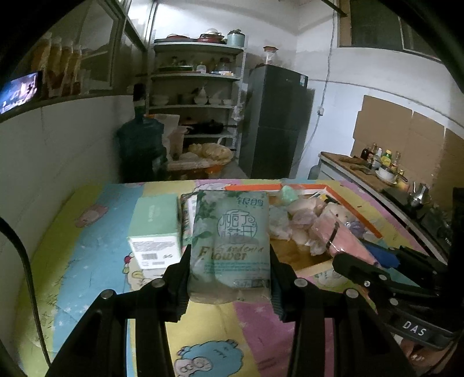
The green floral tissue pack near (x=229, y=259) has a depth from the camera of 9.4cm.
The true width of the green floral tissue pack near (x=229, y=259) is 4.5cm.
